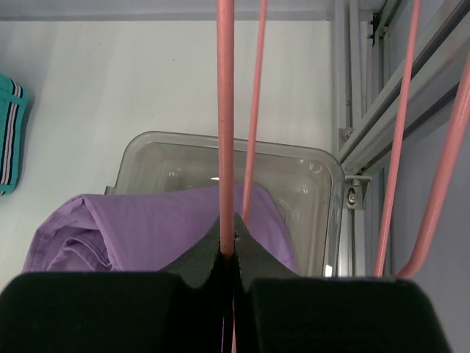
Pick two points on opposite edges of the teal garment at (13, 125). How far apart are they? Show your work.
Real size ≈ 19.8 cm
Endpoints: (13, 81), (13, 189)
Apparent size = 189 − 81 = 108 px
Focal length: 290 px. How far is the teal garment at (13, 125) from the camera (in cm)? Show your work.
Distance from the camera = focal length × real size ÷ apparent size = 290 × 19.8 ÷ 108 = 53.2 cm
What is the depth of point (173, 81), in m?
0.54
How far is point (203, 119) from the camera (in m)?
0.51
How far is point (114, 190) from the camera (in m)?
0.41
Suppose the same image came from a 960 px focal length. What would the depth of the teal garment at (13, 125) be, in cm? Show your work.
Distance from the camera = focal length × real size ÷ apparent size = 960 × 19.8 ÷ 108 = 176.0 cm
